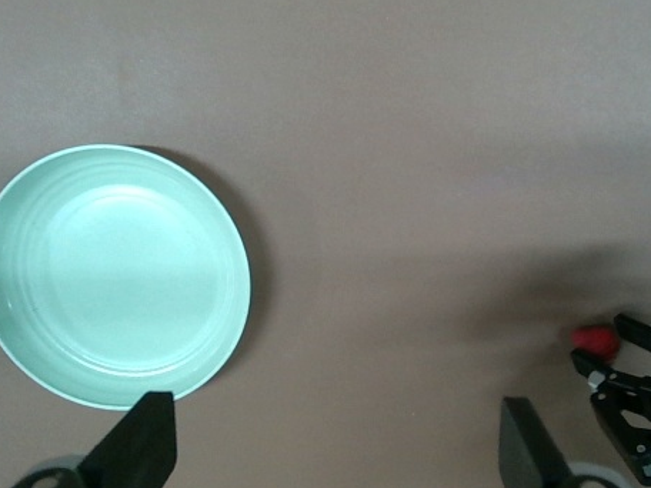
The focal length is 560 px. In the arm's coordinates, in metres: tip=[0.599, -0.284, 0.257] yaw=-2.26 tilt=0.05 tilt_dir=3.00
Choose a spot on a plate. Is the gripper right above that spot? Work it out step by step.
Plate: pixel (12, 298)
Where the gripper would land: (351, 255)
Error right in the image ≈ -0.255 m
Error up in the image ≈ -0.026 m
Image right, in the arm's axes = (cos(yaw), sin(yaw)) = (cos(-2.26), sin(-2.26)) = (-0.636, -0.772)
Image up, in the arm's axes = (-sin(yaw), cos(yaw)) = (0.772, -0.636)
Move = error right * image right + error up * image up = -0.255 * (-0.636, -0.772) + (-0.026) * (0.772, -0.636) = (0.142, 0.213) m
New position = tip + move = (0.599, -0.284) + (0.142, 0.213) = (0.741, -0.071) m
Length of the move = sqrt(0.142^2 + 0.213^2) = 0.256 m
Lined up (within 0.02 m)? 0.256 >= 0.02, so no
